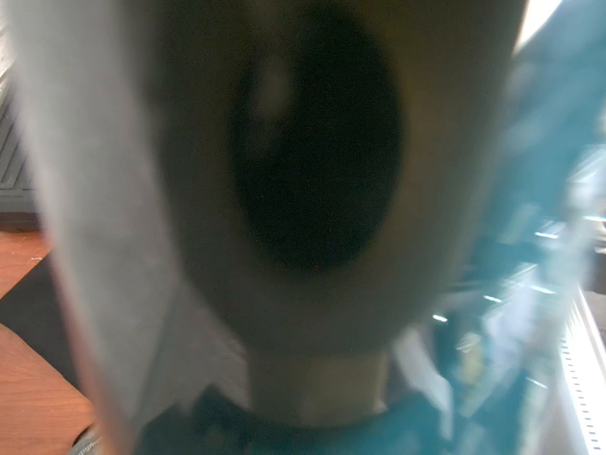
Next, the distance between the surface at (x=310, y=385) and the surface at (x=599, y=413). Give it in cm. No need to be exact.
around 75 cm
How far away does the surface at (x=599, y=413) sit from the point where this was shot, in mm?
around 466 mm
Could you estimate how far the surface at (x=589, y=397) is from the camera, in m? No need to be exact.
around 0.48 m
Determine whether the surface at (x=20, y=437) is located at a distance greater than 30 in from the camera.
no
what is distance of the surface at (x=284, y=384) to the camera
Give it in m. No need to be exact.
around 0.07 m
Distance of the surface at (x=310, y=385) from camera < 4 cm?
no
